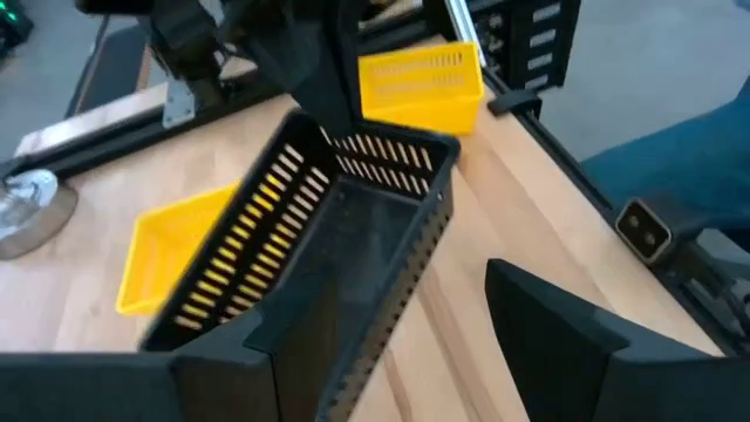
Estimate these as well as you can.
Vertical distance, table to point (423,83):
16 millimeters
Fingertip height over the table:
219 millimeters
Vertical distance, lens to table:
318 millimeters
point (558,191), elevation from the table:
0 millimeters
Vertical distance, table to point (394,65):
40 millimeters
